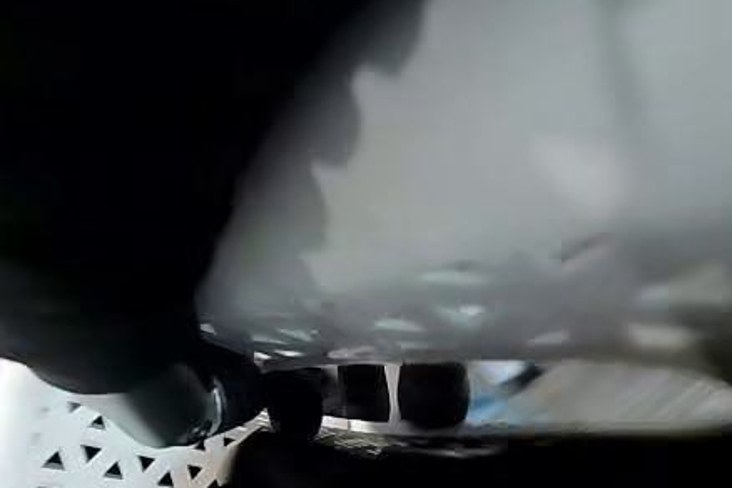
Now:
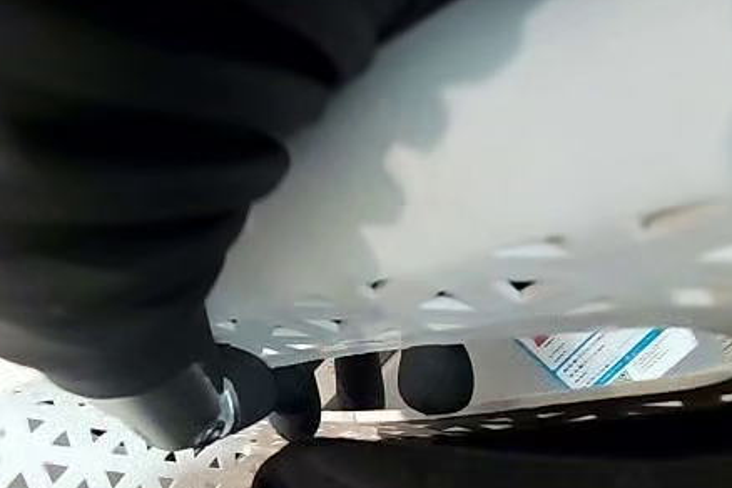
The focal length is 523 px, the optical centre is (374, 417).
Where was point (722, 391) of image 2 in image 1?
on the gripper
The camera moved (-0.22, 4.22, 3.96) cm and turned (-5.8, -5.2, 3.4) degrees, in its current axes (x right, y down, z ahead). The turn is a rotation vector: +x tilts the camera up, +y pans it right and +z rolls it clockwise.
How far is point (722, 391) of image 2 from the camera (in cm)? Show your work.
Match in image 1: it moves with the camera, so can't triangulate
Depth by eye ≈ 8.2 cm
